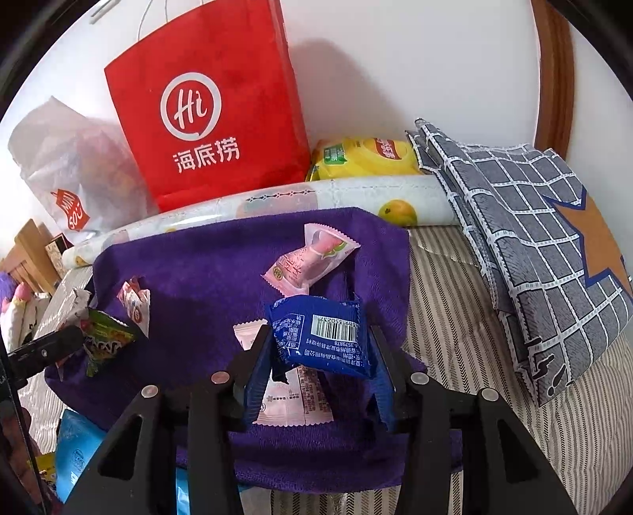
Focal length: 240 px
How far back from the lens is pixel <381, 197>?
Looks like 22.2 cm.
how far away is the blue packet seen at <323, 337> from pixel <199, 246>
The distance is about 18.7 cm.
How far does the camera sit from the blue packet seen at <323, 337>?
About 10.4 cm.
